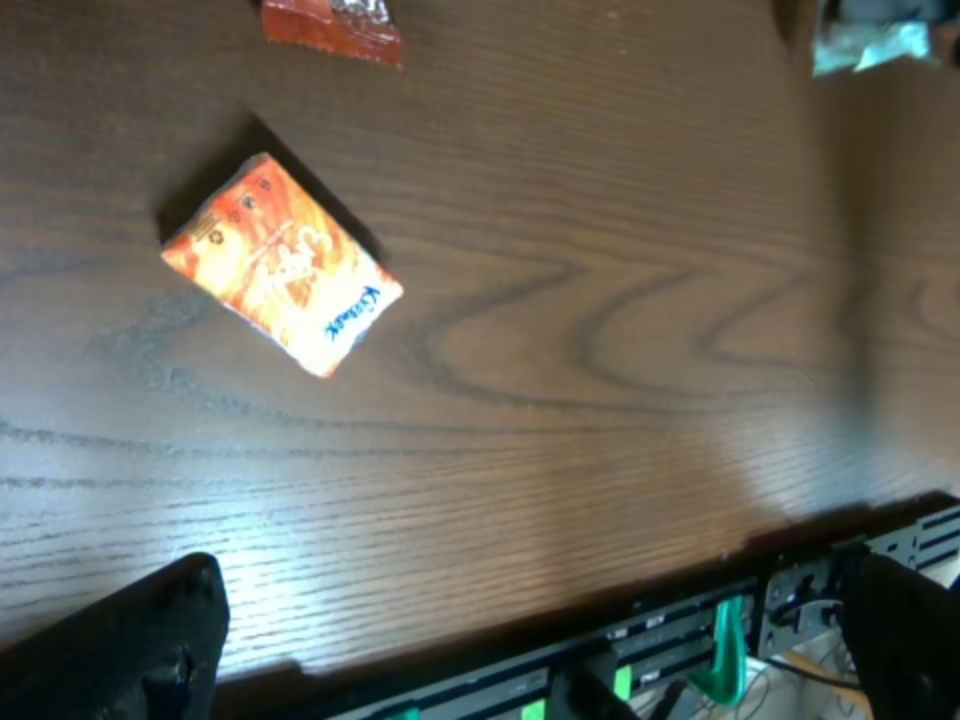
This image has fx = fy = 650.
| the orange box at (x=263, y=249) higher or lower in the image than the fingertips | higher |
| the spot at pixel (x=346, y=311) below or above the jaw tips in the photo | above |
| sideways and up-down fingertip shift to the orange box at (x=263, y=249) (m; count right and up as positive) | -0.096, 0.006 |
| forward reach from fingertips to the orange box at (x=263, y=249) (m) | 0.156 |
